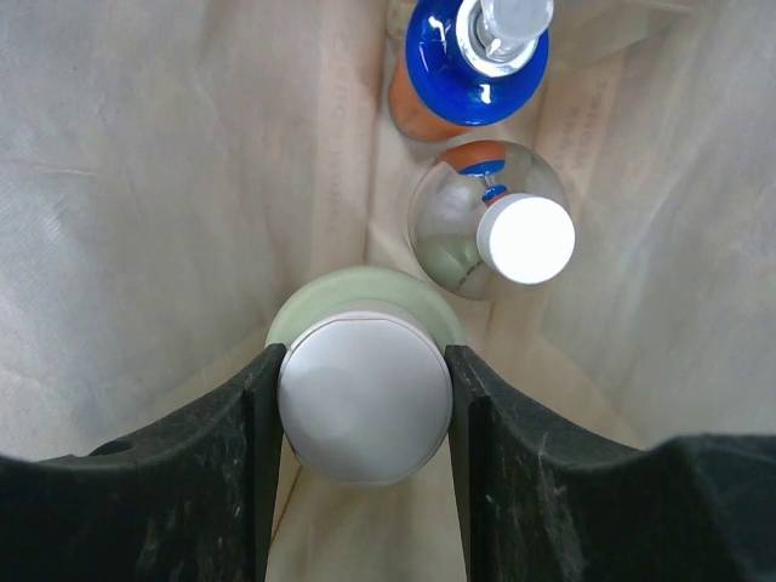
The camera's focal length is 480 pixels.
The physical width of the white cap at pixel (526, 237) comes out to 0.03 meters.
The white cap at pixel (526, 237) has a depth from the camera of 0.16 meters.
